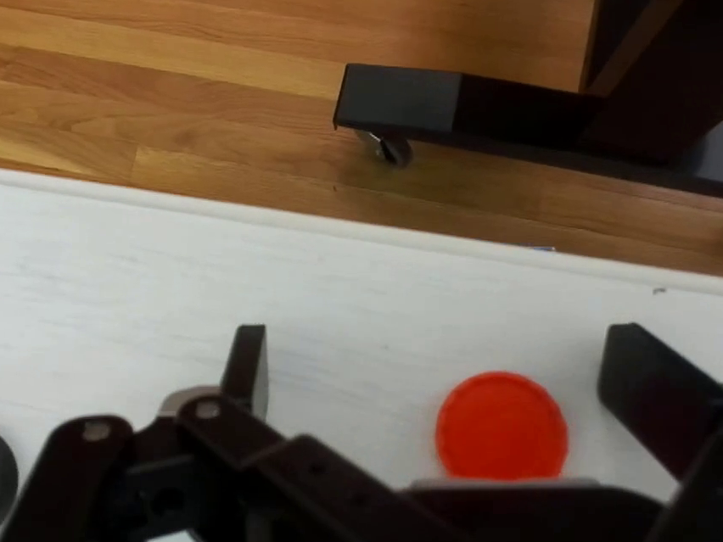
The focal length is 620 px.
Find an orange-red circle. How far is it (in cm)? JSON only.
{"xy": [503, 435], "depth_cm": 15.3}
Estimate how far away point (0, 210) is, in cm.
18.0
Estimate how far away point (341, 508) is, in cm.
8.3
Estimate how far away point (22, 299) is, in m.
0.17
